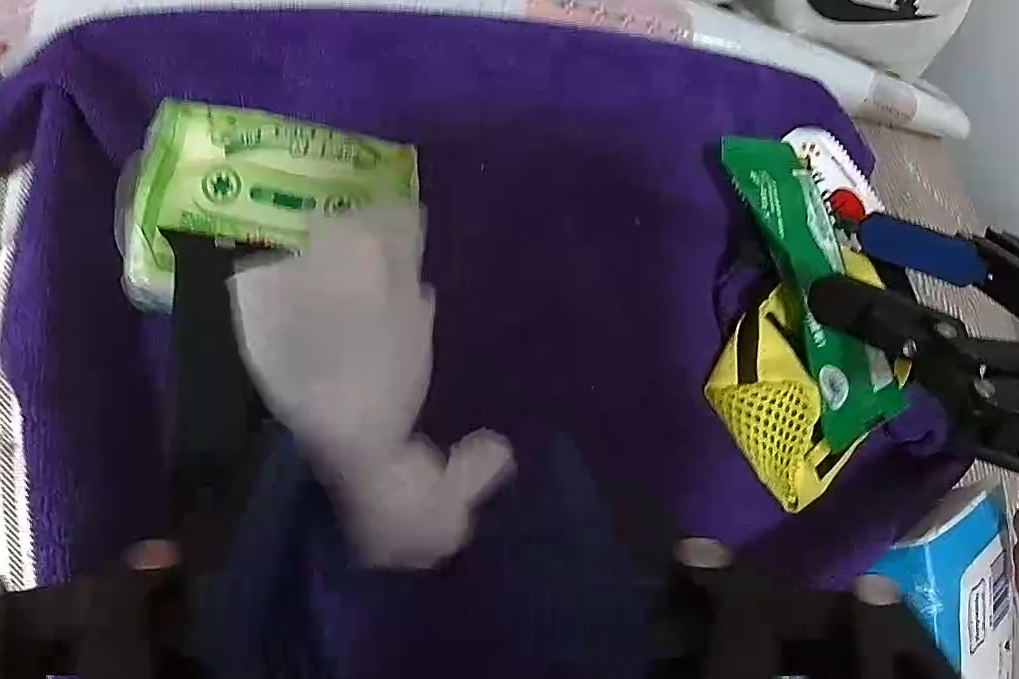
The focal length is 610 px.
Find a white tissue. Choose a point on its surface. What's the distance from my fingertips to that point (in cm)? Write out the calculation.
Where the fingertips would meet: pixel (426, 439), depth ≈ 13.1 cm
White tissue: pixel (359, 373), depth ≈ 13.2 cm
Forward = object depth − fingertip depth = 13.2 − 13.1 = 0.1 cm
Right of the fingertips ≈ -1.5 cm
Down from the fingertips ≈ -1.4 cm
Straight-line distance = √(forward² + right² + down²) = √(0.1² + (-1.5)² + (-1.4)²) = 2.1 cm
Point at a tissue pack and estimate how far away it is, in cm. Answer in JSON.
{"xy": [259, 195], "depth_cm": 14.9}
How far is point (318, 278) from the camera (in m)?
0.132
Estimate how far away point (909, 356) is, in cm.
13.7
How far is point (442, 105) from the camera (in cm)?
19.3
